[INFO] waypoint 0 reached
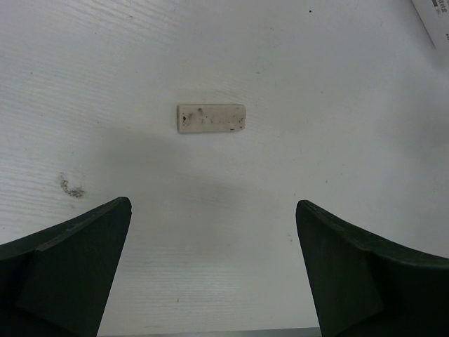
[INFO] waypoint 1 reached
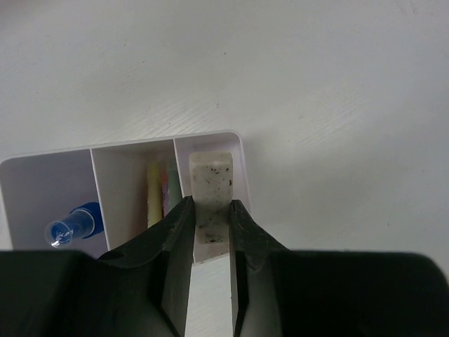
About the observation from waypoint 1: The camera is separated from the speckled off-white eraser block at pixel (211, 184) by 0.137 m.
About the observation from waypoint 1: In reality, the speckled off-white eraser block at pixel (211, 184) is 0.020 m wide.
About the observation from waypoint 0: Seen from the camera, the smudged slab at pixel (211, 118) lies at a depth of 0.210 m.
